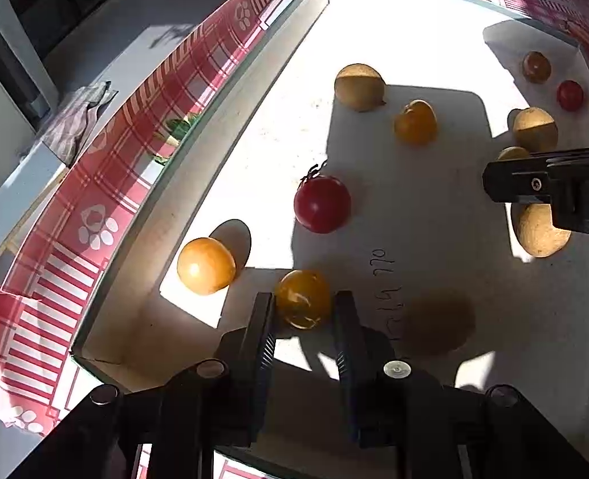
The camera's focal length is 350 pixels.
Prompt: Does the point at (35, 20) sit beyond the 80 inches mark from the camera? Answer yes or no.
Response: No.

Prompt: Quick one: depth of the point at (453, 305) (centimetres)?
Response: I'd say 12.9 centimetres.

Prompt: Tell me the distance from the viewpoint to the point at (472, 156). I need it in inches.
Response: 6.3 inches or so.

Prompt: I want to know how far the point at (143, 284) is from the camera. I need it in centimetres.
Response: Around 13.0 centimetres.

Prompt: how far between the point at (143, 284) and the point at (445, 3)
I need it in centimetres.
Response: Best guess: 26.2 centimetres.

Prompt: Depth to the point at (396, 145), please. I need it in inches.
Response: The depth is 6.5 inches.

